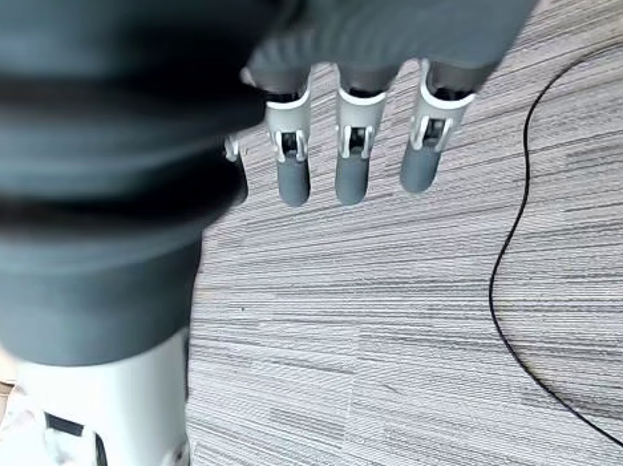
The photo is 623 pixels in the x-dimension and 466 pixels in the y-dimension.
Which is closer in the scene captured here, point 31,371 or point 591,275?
point 31,371

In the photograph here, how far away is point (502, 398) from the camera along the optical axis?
61.9cm

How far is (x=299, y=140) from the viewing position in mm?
152

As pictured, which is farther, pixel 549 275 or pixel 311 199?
pixel 311 199

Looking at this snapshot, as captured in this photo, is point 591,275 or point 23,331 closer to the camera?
point 23,331

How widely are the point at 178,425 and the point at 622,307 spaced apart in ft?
2.171

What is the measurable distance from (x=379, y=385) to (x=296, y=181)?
2.140 ft

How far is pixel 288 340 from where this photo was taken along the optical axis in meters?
0.908

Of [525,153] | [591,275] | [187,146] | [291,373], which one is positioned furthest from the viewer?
[291,373]

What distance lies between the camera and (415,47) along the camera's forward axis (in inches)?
2.79

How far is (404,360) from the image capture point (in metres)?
0.731

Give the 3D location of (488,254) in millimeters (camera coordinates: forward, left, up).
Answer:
(710, -285, -37)

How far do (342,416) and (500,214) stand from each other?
449 mm

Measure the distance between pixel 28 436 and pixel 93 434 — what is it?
1.142 meters

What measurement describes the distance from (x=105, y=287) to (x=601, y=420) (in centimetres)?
67.0

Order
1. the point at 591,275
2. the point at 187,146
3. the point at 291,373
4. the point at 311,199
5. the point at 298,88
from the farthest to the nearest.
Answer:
the point at 311,199 > the point at 291,373 > the point at 591,275 > the point at 298,88 > the point at 187,146

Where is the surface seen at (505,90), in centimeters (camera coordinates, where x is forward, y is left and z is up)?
(79.4, -33.2, 24.2)

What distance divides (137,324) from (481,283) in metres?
0.709

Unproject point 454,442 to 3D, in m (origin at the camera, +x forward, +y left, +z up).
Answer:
(0.633, -0.221, -0.324)

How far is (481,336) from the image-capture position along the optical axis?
67.0cm

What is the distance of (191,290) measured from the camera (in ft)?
0.229

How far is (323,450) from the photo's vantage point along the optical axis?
75.7cm

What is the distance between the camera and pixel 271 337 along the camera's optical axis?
0.941 metres
